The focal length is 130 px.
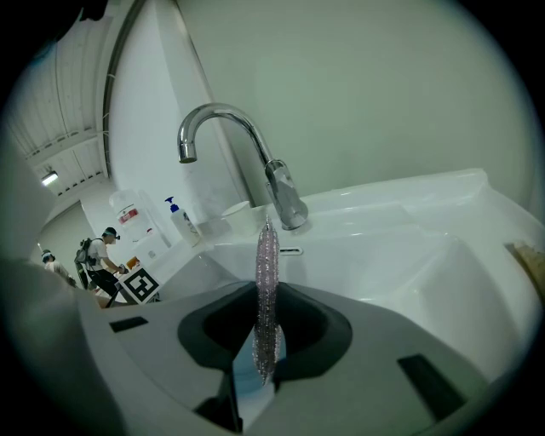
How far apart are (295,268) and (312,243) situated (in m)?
0.066

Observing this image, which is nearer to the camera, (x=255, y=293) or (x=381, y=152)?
(x=255, y=293)

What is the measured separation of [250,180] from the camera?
1.660ft

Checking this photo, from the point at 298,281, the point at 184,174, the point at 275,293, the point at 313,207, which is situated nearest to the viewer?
the point at 275,293

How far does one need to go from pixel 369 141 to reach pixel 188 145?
0.428 metres

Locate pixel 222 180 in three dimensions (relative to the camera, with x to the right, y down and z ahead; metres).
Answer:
(-0.177, -0.142, 0.453)

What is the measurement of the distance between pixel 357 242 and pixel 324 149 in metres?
0.296

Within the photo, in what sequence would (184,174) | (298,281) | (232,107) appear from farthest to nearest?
(184,174)
(298,281)
(232,107)

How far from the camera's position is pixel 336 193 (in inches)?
10.46

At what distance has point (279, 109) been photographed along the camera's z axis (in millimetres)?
335

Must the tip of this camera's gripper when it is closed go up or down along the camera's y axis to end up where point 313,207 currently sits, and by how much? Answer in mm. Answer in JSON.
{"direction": "up", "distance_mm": 78}

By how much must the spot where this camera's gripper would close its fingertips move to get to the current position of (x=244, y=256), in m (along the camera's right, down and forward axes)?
(-0.055, 0.041, 0.198)

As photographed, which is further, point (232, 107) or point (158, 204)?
point (158, 204)

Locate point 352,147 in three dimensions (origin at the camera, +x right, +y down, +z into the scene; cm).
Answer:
(24.0, -20.4, 30.7)

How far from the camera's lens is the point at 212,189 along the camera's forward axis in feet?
1.356

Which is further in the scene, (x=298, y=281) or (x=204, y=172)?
(x=204, y=172)

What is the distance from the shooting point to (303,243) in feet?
0.746

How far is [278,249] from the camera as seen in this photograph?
4.35 inches

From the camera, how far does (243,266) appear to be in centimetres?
31.8

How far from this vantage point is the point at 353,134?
0.948ft

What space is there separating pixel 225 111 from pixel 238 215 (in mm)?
202

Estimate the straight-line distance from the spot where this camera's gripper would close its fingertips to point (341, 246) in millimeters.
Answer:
154

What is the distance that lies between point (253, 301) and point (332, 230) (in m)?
0.182

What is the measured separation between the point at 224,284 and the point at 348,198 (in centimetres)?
40.8

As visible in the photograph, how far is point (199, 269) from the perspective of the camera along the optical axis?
354 mm

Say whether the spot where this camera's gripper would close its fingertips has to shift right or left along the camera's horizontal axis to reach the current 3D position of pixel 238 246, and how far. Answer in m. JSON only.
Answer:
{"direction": "left", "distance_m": 0.071}

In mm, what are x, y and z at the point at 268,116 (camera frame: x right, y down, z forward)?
(-5, -336, 358)
